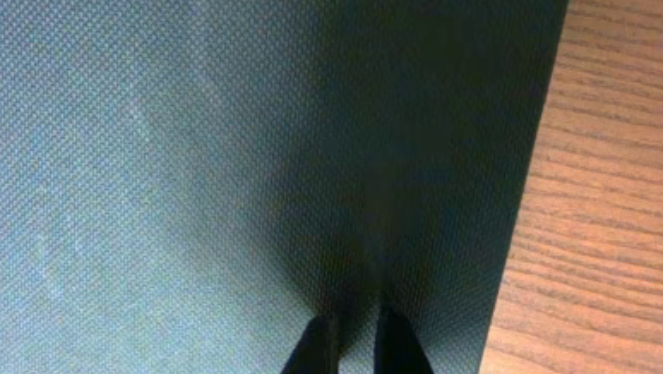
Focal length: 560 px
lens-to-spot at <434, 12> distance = 0.093 m
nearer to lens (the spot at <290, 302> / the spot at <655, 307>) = the spot at <290, 302>
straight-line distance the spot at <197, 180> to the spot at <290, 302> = 0.030 m
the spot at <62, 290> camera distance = 0.115 m
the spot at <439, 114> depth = 0.099 m
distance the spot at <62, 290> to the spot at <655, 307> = 0.175 m
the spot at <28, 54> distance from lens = 0.101 m
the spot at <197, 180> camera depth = 0.107 m
